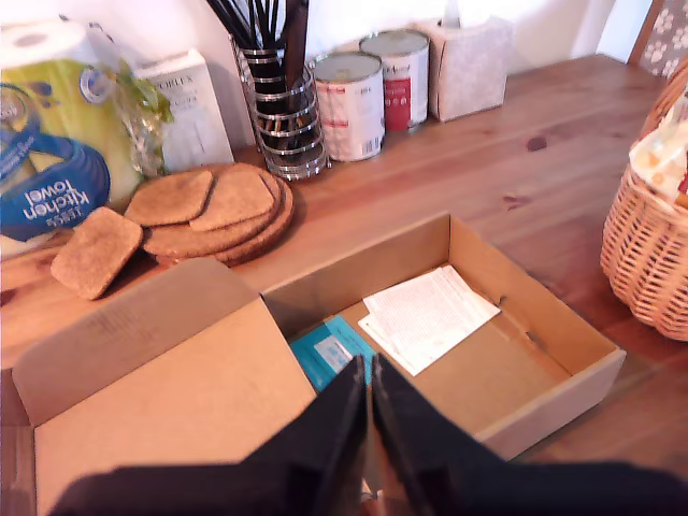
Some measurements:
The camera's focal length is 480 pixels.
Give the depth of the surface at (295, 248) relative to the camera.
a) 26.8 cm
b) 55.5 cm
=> b
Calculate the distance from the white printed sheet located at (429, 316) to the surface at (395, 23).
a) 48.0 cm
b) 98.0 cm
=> a
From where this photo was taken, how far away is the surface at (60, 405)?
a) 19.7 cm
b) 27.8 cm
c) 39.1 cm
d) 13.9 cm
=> c
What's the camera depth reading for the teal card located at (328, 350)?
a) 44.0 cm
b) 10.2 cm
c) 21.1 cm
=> a
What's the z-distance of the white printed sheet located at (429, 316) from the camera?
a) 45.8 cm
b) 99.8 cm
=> a
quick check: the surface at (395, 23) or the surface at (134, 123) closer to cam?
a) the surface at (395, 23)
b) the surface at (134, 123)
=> b
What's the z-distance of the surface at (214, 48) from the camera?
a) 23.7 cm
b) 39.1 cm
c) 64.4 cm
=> c
